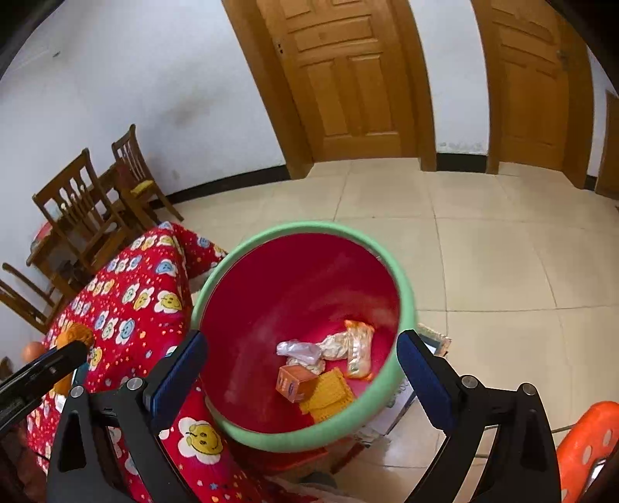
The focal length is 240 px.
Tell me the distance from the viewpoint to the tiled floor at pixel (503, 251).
73.5 centimetres from the camera.
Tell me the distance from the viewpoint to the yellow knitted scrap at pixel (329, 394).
34.8 centimetres from the camera.
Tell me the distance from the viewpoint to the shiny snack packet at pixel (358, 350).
38.4 centimetres from the camera.
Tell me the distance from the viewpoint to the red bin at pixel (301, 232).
28.6 centimetres from the camera.
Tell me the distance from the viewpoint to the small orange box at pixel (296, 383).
33.4 centimetres from the camera.
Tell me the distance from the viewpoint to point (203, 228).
155.8 centimetres from the camera.
